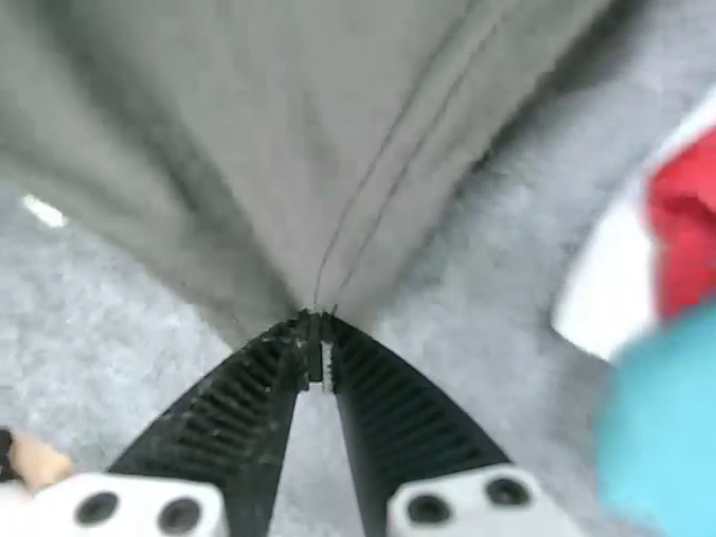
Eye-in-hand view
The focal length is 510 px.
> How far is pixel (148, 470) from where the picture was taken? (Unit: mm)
Relative to the camera, pixel (148, 470) sits at a depth of 82 mm.
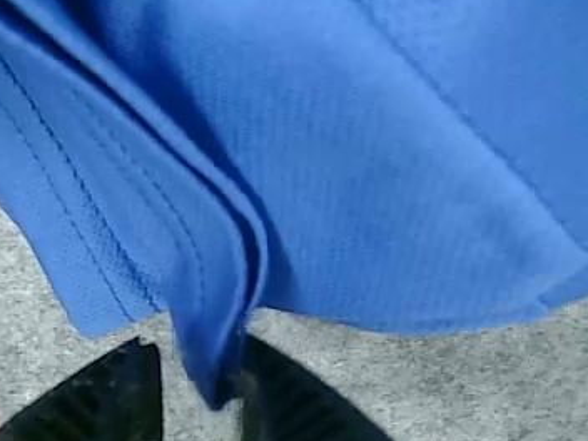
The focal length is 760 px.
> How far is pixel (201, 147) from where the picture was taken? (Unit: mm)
Relative to the camera, pixel (201, 147) sits at a depth of 116 mm.
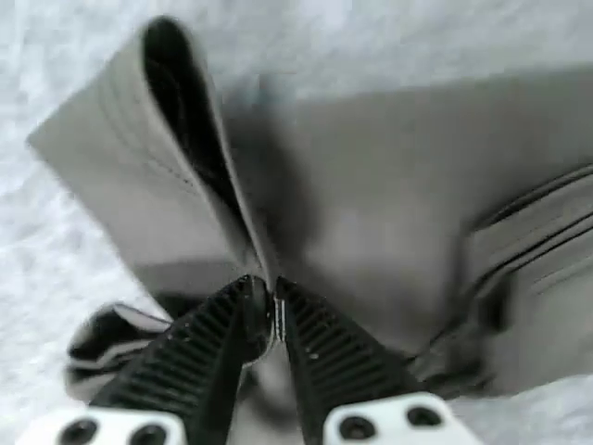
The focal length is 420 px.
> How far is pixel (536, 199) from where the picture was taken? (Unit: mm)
Relative to the camera, pixel (536, 199) sits at a depth of 143 mm.
